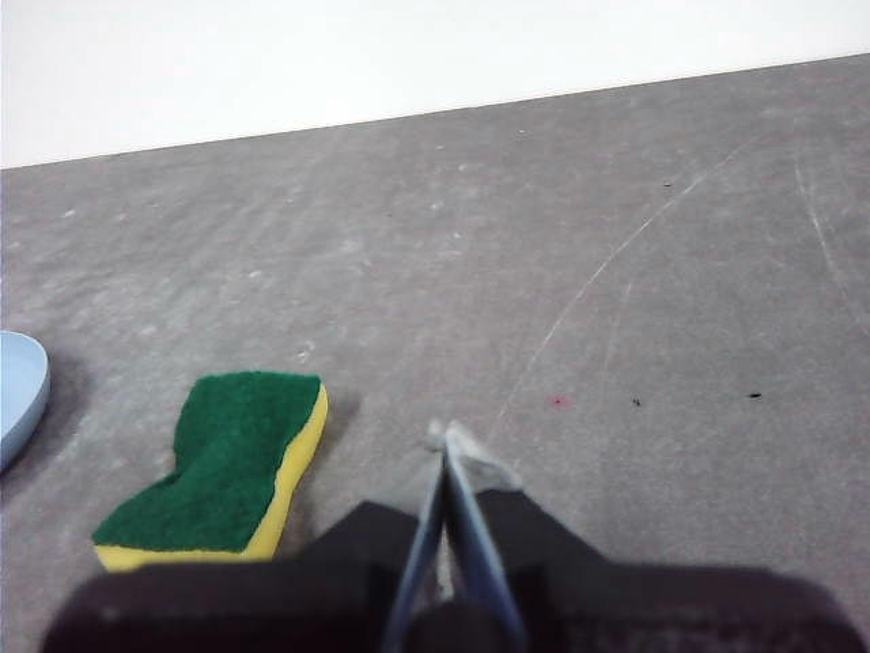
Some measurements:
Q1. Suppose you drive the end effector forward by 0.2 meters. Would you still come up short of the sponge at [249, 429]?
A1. No.

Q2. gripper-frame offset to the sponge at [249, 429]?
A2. Left: 8.7 centimeters, down: 7.0 centimeters, forward: 12.3 centimeters.

